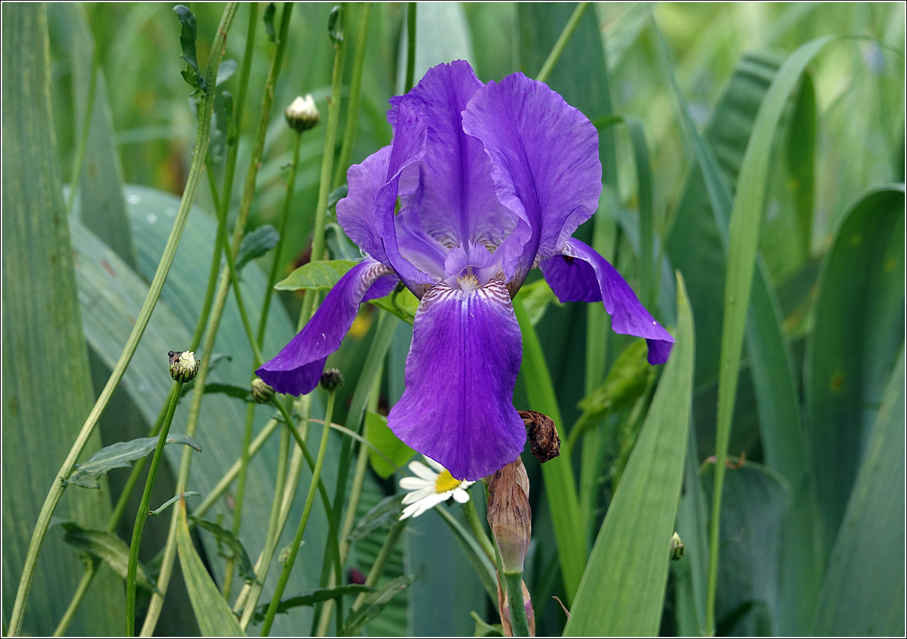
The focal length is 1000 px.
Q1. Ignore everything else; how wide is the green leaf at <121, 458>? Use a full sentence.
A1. The green leaf at <121, 458> is roughly 0.8 cm across.

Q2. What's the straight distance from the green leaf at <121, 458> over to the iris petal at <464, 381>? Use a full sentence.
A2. Going straight from the green leaf at <121, 458> to the iris petal at <464, 381> covers 11.5 cm.

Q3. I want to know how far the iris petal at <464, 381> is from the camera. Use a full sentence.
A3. The iris petal at <464, 381> appears at a camera distance of 28.5 cm.

